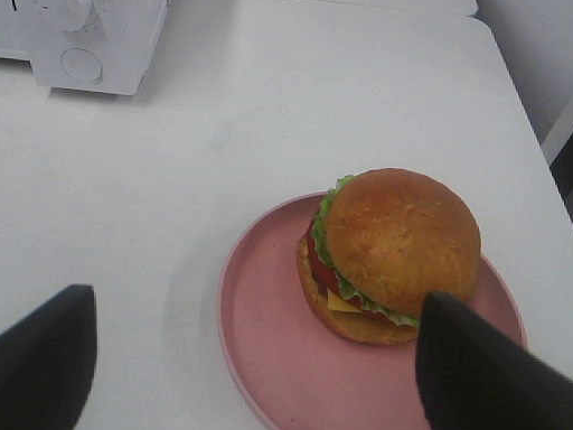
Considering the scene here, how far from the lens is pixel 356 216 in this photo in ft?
1.135

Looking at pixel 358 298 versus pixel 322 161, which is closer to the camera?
pixel 358 298

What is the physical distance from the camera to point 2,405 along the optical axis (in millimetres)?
70

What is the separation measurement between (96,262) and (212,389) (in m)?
0.128

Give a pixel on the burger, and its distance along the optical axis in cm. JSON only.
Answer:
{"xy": [390, 254], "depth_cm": 33.1}

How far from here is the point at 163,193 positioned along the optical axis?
45.5cm

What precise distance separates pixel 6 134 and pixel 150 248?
0.181 metres

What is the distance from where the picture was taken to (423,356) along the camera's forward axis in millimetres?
122

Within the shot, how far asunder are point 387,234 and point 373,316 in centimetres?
5.7

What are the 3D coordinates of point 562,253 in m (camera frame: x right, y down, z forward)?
(0.218, 0.030, 0.459)

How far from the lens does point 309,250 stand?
1.254 feet

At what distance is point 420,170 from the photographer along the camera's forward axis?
0.501 metres

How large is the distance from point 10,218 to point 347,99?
0.324 metres

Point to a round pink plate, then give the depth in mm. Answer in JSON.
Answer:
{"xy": [275, 349], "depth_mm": 371}

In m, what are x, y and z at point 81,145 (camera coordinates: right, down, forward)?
(-0.179, -0.061, 0.481)

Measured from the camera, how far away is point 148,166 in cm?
47.2

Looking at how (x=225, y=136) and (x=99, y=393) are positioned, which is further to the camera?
(x=225, y=136)

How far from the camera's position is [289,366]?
36.6 cm

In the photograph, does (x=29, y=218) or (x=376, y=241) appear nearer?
(x=376, y=241)
